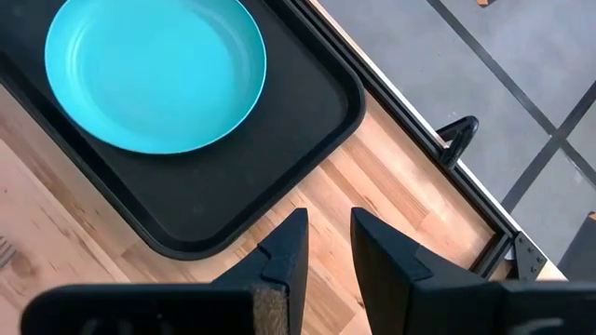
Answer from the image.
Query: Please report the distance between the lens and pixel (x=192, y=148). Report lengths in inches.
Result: 14.5 inches
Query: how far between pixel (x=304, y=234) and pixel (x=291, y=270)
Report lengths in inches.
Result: 0.7 inches
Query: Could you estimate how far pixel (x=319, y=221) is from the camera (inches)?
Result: 16.2 inches
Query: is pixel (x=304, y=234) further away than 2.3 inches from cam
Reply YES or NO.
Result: YES
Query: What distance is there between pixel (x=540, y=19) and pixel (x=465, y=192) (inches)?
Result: 80.6 inches
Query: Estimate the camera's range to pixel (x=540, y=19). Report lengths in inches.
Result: 71.9 inches
